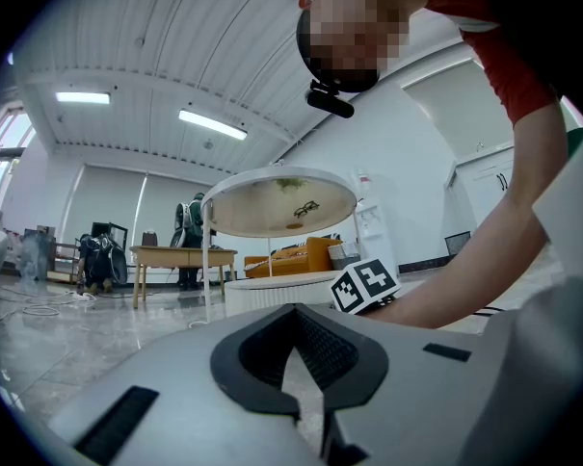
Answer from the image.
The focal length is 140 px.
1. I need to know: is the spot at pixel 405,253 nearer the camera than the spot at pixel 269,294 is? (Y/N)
N.
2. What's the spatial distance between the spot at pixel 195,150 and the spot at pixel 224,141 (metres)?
They're about 0.73 m apart.
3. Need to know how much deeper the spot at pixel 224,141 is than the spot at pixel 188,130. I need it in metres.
0.49 m.
